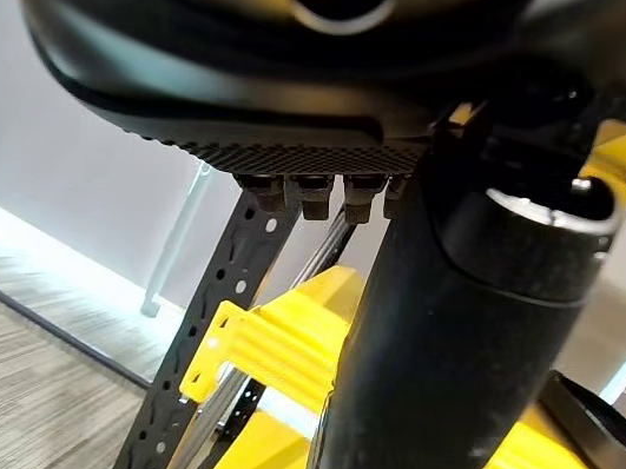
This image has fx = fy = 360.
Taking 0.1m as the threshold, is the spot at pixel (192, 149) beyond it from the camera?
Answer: no
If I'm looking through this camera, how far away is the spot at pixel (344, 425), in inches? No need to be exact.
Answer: 3in
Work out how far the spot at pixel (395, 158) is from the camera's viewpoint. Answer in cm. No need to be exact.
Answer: 8cm
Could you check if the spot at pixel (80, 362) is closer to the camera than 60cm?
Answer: no
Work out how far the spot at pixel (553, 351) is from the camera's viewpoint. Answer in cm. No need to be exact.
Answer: 6cm
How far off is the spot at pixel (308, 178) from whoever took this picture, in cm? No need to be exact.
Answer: 12cm
